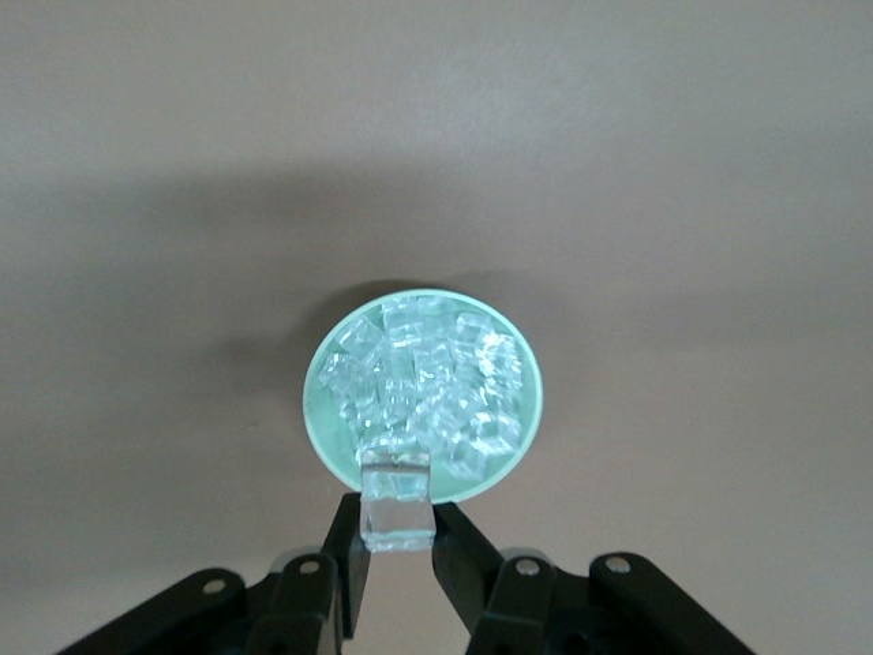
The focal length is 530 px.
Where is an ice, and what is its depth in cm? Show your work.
Position in the image: (396, 476)
Edge pixels: (362, 499), (428, 499)
Apparent size = 428 - 362 = 66 px
Real size ~ 1.9 cm
Distance from the camera = focal length * real size / apparent size = 530 * 1.9 / 66 = 15.3 cm
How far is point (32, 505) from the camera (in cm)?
36.2
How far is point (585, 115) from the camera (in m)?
0.305
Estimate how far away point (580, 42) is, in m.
0.293
